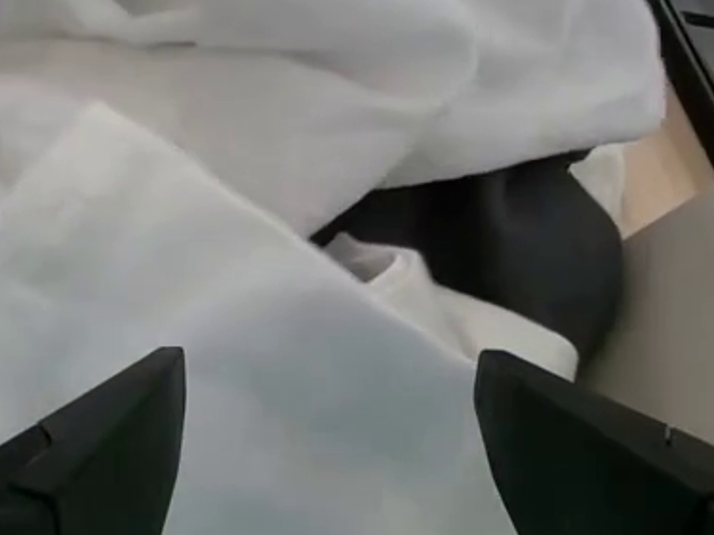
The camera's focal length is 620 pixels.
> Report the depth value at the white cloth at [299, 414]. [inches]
roughly 5.0 in
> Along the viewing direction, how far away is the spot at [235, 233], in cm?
roughly 12.1 cm
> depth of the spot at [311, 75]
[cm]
roughly 15.6 cm
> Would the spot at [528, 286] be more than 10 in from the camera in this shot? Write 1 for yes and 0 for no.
0
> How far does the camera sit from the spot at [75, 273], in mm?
roughly 114 mm
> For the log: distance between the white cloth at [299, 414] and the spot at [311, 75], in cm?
roughly 8.5 cm
